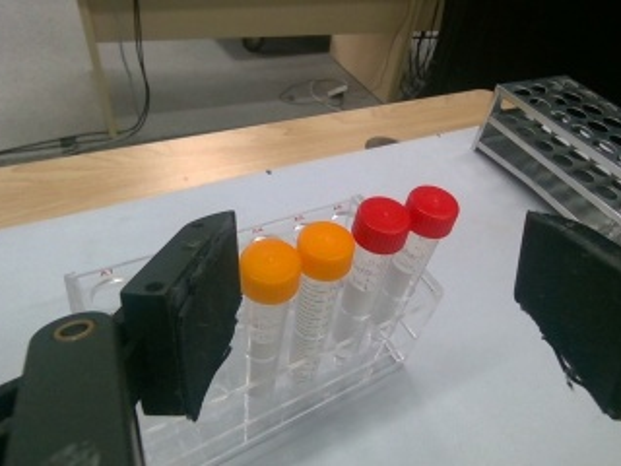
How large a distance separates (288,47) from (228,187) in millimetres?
2190

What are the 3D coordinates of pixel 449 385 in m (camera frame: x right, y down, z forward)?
(0.083, 0.091, 0.247)

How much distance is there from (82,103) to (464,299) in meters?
1.780

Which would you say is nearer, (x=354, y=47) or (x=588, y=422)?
(x=588, y=422)

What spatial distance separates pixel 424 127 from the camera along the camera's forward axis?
50.1 centimetres

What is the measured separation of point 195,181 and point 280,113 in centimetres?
148.2

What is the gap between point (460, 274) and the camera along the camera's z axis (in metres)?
0.311

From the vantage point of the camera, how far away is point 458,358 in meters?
0.261

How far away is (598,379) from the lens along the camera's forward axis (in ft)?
0.237

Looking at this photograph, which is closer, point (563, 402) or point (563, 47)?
point (563, 402)

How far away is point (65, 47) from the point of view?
1980 millimetres

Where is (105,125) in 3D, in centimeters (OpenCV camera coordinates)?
(-74.9, -39.6, 158.7)

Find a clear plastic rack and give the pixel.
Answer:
(216, 428)

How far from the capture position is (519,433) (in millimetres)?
230

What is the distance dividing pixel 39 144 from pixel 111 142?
219 mm

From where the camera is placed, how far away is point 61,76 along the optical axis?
179.1 centimetres

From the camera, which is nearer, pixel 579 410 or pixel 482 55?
pixel 579 410

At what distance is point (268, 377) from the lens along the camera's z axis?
0.186 m
